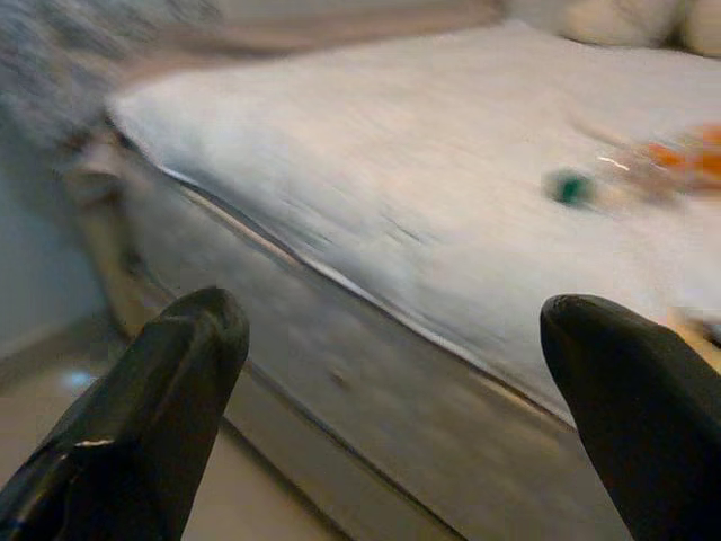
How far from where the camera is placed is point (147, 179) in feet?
2.154

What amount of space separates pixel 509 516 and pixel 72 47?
798 mm

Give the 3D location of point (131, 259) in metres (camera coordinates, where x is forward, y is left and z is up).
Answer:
(0.865, 0.437, 0.010)

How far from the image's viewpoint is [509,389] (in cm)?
36.5

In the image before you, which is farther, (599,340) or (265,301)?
(265,301)

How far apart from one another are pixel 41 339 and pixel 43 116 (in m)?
0.533

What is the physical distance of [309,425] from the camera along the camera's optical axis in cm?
62.8

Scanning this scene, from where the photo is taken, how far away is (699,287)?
1.074ft

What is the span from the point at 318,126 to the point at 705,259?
1.398 feet

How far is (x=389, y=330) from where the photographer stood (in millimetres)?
434

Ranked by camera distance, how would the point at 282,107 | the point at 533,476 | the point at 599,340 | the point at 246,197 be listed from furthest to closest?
the point at 282,107 → the point at 246,197 → the point at 533,476 → the point at 599,340

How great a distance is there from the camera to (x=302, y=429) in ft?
2.128

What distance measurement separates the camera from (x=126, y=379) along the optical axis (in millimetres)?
64

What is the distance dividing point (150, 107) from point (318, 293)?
38.6 centimetres

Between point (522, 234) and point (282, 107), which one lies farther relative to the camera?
point (282, 107)

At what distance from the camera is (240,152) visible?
55.7 centimetres

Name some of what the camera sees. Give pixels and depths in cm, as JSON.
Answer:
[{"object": "green cap", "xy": [571, 188], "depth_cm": 42.7}]

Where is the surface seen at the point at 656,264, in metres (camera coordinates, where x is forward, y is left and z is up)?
(0.352, -0.229, 0.001)
